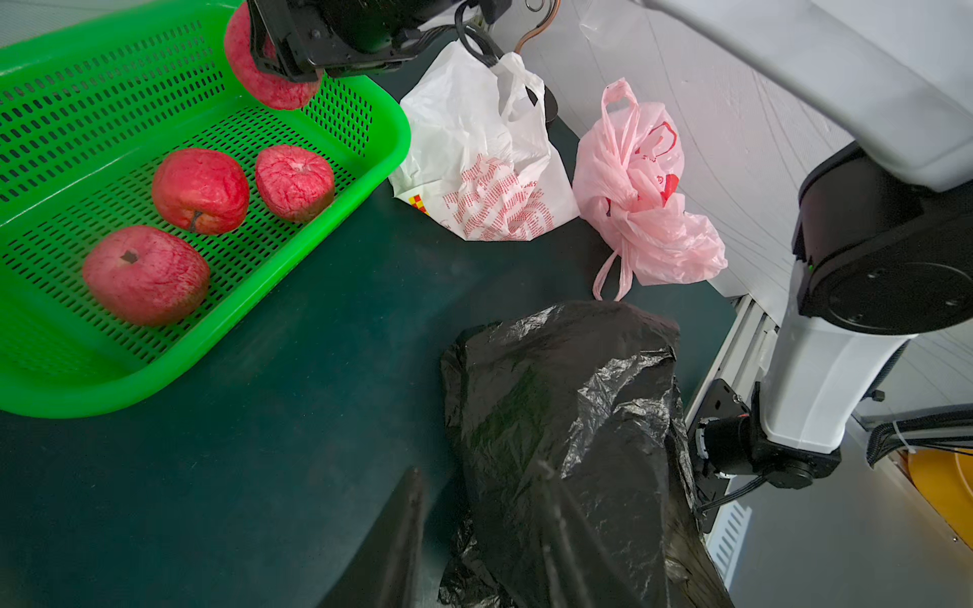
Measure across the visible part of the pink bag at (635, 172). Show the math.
Real span ≈ 24.4 cm
Edges: (614, 82), (662, 284)
Span in pixels = √((662 - 614)² + (284 - 82)²) = 208 px
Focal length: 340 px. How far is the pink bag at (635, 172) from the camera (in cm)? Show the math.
Depth = focal length · real span / span in pixels = 340 · 24.4 / 208 = 39.9 cm
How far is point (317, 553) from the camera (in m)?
0.282
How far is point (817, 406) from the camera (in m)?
0.270
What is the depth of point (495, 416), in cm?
26.1
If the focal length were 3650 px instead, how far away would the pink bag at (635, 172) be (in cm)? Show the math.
Depth = focal length · real span / span in pixels = 3650 · 24.4 / 208 = 428.2 cm
